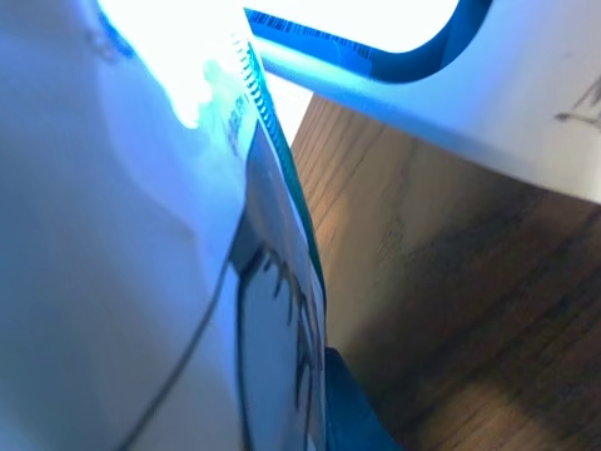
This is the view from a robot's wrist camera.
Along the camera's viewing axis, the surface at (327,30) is 9.4cm out.
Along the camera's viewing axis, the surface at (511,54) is 7.0cm out.
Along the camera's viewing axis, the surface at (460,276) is 14.6cm out.
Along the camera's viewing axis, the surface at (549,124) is 7.3cm out.
